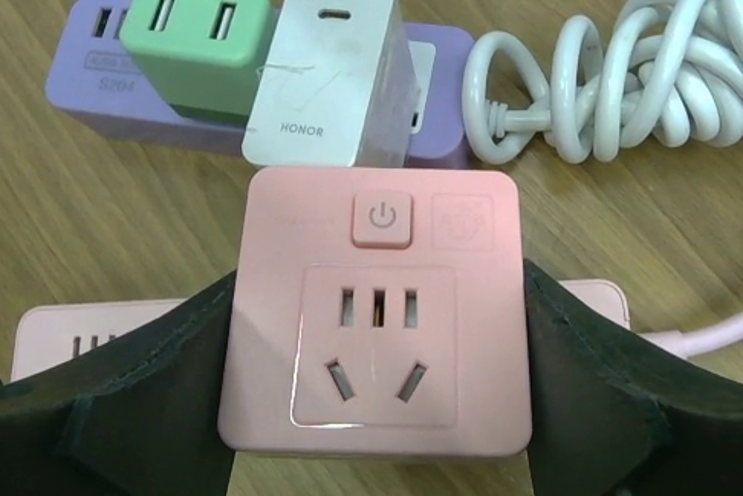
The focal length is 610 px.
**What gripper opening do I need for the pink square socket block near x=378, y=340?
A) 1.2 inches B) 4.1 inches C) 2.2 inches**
C) 2.2 inches

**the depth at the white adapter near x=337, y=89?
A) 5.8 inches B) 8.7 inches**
A) 5.8 inches

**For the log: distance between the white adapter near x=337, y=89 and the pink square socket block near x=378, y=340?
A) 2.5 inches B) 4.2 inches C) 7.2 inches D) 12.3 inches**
A) 2.5 inches

